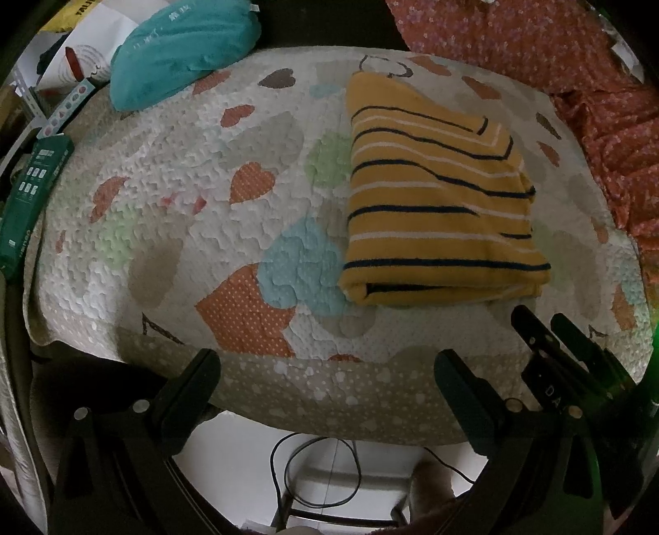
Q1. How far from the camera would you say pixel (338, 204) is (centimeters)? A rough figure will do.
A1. 25

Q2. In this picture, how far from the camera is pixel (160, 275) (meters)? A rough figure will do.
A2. 0.23

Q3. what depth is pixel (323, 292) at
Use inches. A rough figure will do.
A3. 9

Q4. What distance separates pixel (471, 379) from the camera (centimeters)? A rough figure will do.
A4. 8

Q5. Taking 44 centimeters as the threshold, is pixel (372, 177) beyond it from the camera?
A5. no

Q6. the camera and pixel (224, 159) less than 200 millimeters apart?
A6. no

